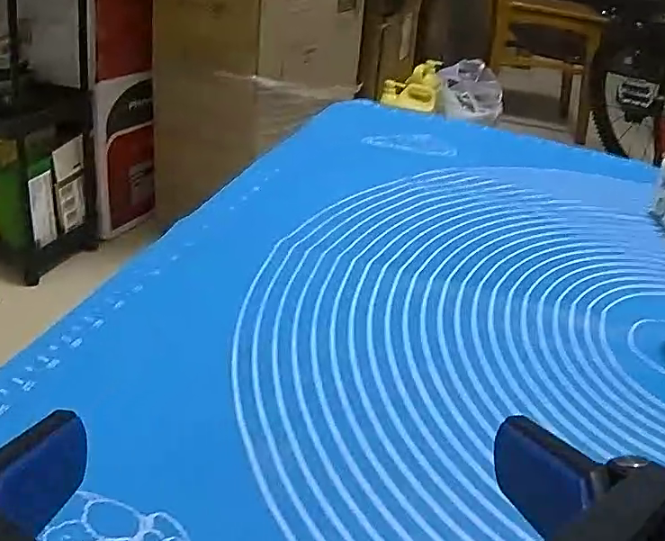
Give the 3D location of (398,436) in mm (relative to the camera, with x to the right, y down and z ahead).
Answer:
(29, 72, 287)

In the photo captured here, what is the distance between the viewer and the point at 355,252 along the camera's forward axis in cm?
42.6

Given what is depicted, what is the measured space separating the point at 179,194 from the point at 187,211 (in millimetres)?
36

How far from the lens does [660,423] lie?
303 mm

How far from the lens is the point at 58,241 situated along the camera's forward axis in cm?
118.7

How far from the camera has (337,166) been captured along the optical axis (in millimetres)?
547

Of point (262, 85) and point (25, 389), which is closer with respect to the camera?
point (25, 389)

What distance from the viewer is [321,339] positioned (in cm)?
34.3

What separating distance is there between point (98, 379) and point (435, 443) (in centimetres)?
15.7

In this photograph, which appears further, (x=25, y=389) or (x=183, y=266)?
(x=183, y=266)

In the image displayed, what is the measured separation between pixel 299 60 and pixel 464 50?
47.38 inches

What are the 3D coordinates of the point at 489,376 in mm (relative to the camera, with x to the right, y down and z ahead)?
(79, 53, 330)

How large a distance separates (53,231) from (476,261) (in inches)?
37.59

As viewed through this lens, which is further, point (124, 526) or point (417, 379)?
point (417, 379)

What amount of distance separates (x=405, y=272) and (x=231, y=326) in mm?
118

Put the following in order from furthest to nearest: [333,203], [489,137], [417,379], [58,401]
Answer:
[489,137]
[333,203]
[417,379]
[58,401]

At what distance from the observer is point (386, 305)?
0.376 meters

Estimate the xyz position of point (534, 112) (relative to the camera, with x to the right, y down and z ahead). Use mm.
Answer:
(743, -574, 2335)

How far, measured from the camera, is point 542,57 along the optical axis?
228.6 cm

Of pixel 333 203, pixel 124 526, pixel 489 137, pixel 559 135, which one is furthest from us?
pixel 559 135

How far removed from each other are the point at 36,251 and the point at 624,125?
1541 millimetres

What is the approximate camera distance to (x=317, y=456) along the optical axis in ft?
0.895

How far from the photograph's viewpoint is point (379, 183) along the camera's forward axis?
0.524 m
